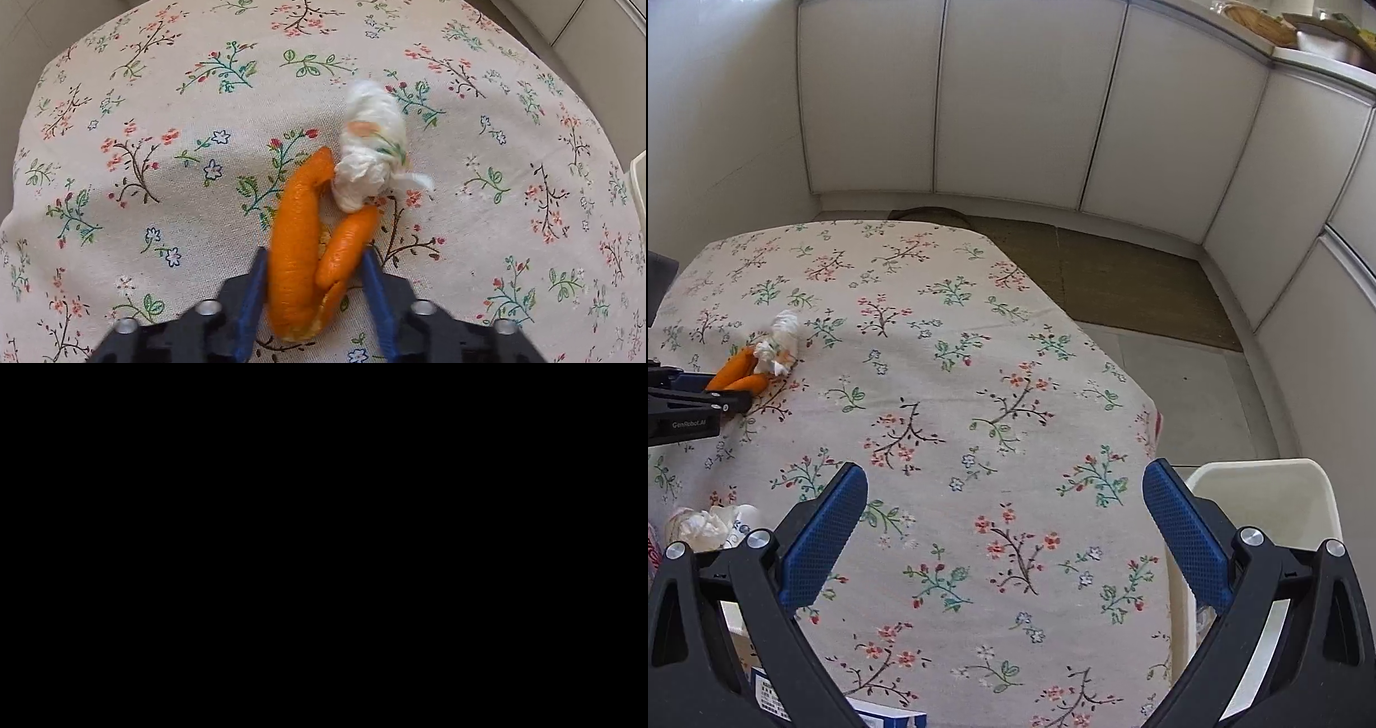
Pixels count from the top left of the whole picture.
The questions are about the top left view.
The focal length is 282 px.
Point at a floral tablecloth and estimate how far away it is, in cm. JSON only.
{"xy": [181, 116], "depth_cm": 14.0}
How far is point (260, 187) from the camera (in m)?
0.131
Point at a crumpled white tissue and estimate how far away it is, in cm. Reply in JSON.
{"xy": [370, 158], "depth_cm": 11.8}
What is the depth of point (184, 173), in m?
0.126
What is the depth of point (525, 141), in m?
0.156
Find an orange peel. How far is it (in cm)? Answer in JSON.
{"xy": [295, 244], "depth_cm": 10.8}
